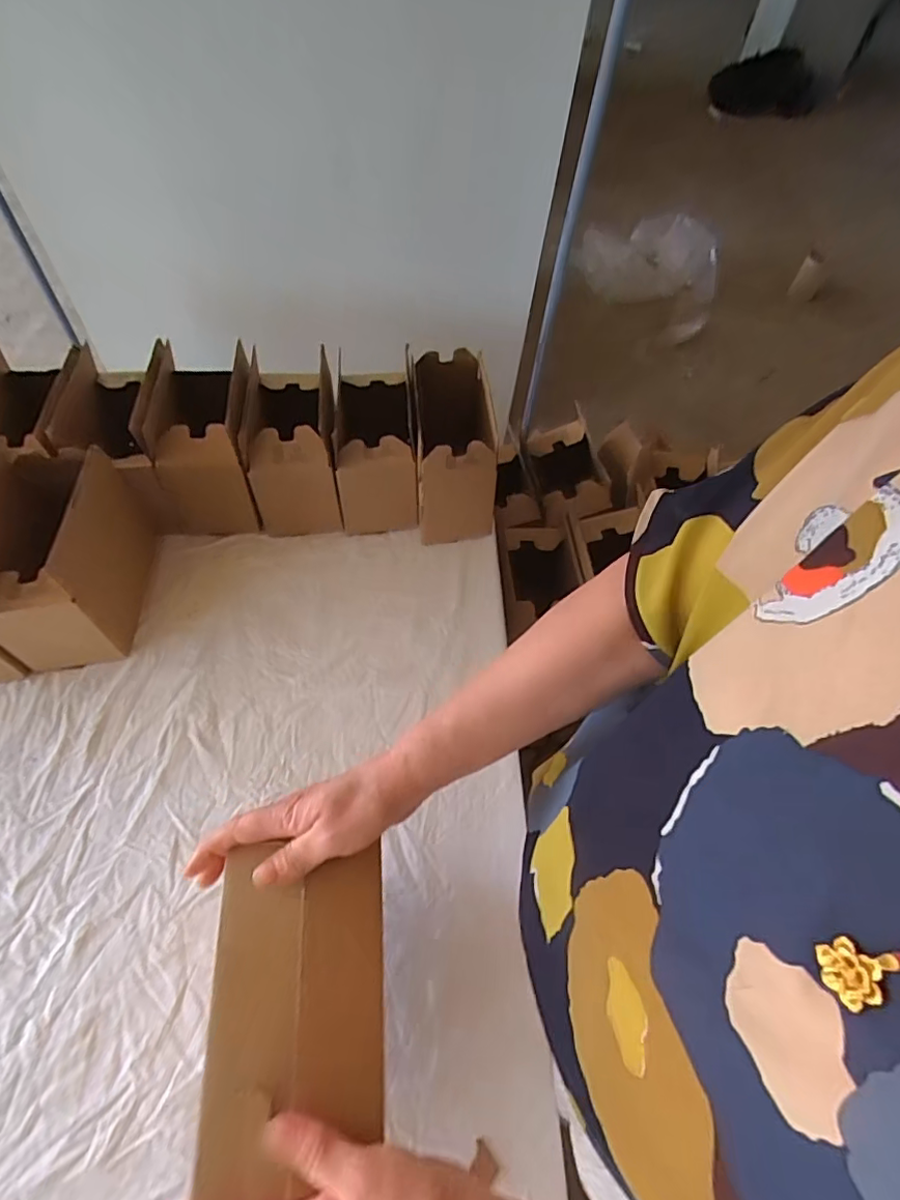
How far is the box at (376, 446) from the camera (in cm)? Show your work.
Endpoints: (341, 358), (349, 534)
Actual size ≈ 26.3 cm
Size in pixels = √((349 - 341)² + (534 - 358)²) = 176 px
Focal length ≈ 580 px
Distance from the camera = focal length × actual size / size in pixels = 580 × 26.3 / 176 = 86.7 cm
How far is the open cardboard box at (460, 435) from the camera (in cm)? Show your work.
Endpoints: (454, 352), (462, 541)
Actual size ≈ 27.8 cm
Size in pixels = √((462 - 454)² + (541 - 352)²) = 189 px
Distance from the camera = focal length × actual size / size in pixels = 580 × 27.8 / 189 = 85.3 cm
